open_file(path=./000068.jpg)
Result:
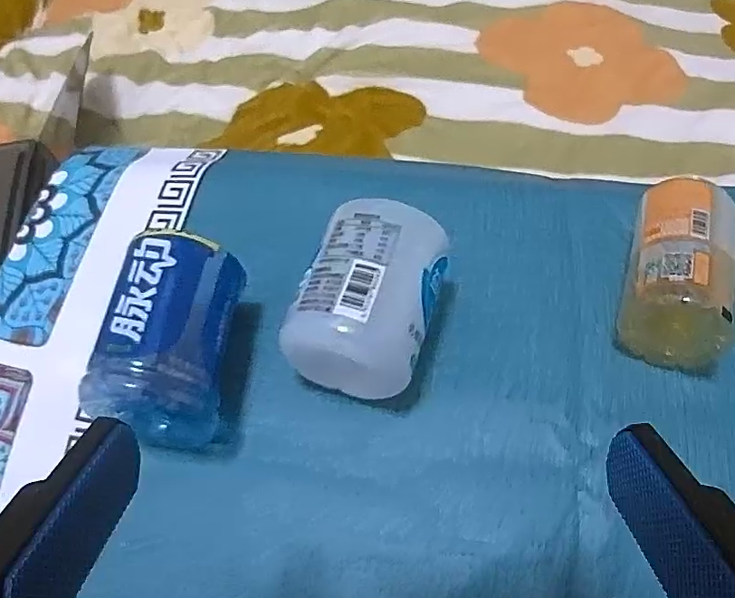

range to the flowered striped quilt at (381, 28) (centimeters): 71.2
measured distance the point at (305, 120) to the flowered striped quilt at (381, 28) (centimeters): 20.7
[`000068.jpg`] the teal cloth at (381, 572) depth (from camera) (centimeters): 21.9
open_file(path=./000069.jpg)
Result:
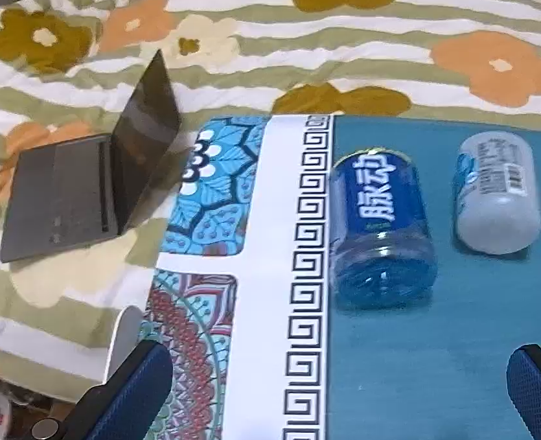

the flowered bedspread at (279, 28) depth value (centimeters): 83.7
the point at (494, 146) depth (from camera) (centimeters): 24.3
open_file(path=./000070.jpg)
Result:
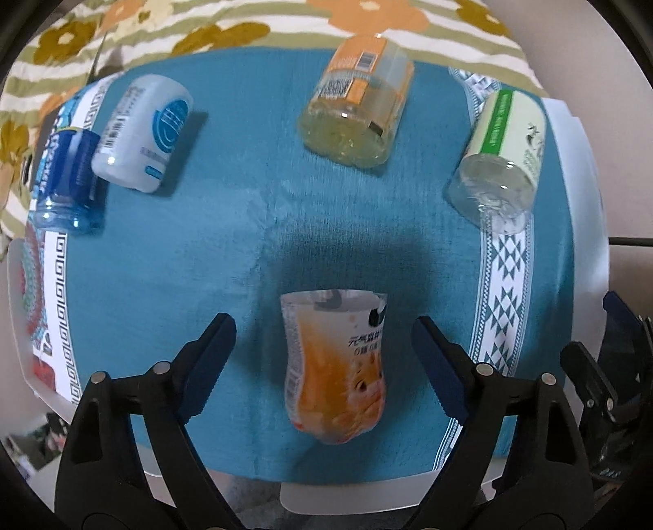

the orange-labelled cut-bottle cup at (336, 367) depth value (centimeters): 10.6
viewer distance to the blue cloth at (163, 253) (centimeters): 16.1
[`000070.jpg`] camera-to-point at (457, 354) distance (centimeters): 7.8
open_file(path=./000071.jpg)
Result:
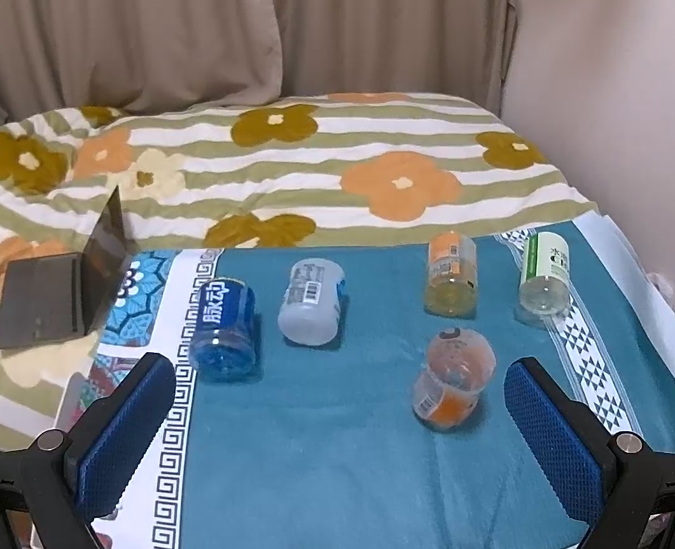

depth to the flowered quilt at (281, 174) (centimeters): 94.3
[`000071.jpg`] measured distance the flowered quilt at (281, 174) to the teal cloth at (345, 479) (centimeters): 77.9
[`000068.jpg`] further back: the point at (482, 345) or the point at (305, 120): point at (305, 120)
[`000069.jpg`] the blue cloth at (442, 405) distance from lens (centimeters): 20.5
